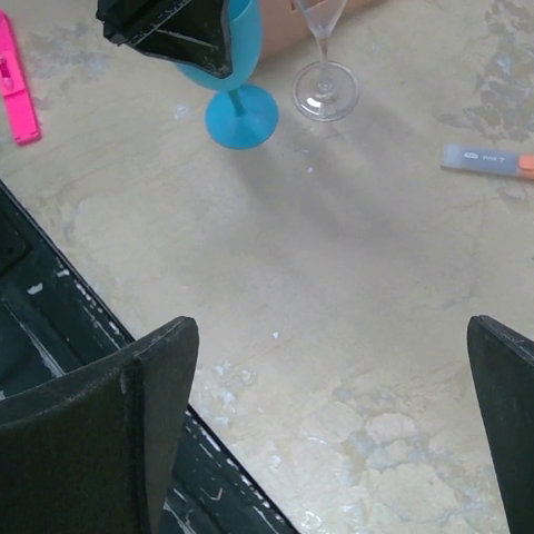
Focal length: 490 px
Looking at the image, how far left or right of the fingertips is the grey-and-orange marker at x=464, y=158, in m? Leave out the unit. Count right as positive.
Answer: +0.125
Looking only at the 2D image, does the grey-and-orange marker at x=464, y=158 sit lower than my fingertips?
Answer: no
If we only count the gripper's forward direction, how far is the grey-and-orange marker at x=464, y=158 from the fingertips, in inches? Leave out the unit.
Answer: 11.8
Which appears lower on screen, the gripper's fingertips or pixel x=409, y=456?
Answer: pixel x=409, y=456
